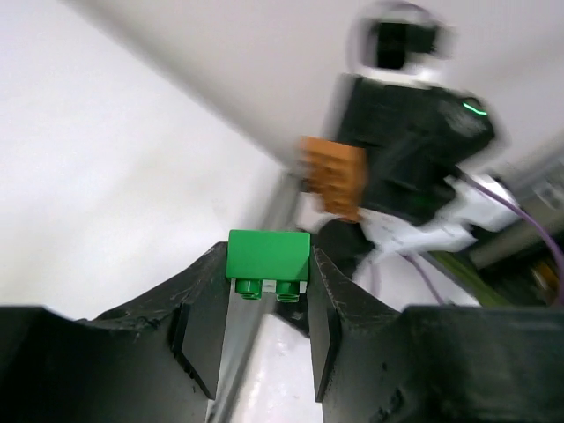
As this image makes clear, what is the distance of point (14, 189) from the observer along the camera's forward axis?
0.40 meters

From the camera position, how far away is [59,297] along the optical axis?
1.194ft

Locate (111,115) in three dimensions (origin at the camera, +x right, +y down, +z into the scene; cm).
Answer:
(-26.9, -15.7, 54.1)

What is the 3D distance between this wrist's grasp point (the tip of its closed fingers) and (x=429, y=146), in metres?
0.17

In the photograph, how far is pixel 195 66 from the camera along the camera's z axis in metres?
0.72

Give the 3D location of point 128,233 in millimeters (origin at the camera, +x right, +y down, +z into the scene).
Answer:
(-201, 24, 450)

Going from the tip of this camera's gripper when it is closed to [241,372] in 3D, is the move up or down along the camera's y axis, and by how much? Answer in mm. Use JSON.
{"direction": "down", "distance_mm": 186}

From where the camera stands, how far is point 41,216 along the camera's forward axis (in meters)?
0.40

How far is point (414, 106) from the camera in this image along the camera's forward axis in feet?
0.80

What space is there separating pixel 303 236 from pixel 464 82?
1.979ft

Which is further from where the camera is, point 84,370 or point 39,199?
point 39,199

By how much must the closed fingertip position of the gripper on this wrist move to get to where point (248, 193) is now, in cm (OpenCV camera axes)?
(-5.4, -5.5, 48.1)

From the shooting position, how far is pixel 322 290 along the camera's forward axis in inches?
3.82

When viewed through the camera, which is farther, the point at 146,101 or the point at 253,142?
the point at 253,142

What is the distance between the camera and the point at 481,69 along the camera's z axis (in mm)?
577

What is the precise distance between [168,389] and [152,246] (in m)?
0.42

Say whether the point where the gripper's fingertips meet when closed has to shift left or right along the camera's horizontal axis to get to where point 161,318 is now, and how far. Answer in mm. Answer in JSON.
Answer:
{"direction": "left", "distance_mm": 18}

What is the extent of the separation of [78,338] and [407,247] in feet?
1.66

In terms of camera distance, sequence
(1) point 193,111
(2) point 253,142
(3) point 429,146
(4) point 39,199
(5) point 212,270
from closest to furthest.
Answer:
(5) point 212,270 < (3) point 429,146 < (4) point 39,199 < (1) point 193,111 < (2) point 253,142

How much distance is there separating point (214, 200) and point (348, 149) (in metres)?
0.42

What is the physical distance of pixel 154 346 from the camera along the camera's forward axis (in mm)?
62

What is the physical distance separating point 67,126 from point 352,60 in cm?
48.7

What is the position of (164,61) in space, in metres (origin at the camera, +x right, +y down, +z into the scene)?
(-0.248, -0.323, 0.724)

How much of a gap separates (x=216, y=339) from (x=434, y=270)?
2.836ft

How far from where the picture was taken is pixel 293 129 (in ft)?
2.49

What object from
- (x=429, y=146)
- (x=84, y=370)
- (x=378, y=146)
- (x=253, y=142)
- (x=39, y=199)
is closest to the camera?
(x=84, y=370)

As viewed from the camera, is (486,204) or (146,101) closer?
(486,204)
